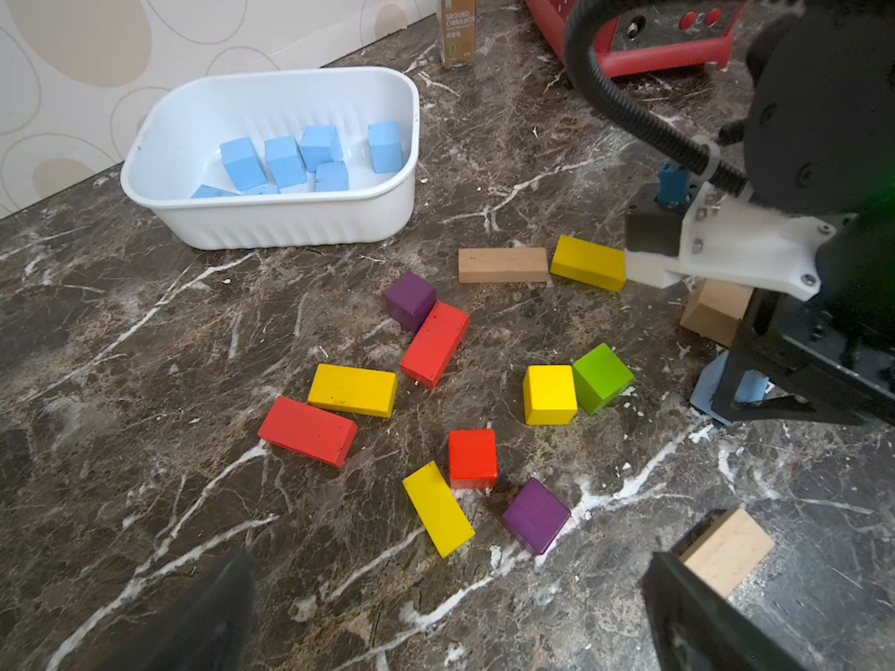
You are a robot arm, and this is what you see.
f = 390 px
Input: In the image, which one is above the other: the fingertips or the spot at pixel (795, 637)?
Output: the fingertips
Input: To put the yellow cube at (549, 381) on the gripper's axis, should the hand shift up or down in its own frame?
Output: down
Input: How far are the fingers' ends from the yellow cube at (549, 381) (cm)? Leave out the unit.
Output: 18.4
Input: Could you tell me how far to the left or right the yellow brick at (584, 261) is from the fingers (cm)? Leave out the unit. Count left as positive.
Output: -11.2
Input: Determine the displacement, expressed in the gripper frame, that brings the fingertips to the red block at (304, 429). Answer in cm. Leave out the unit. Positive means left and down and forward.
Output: 10.0, 8.1, 15.5
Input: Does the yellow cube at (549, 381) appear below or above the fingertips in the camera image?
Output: above
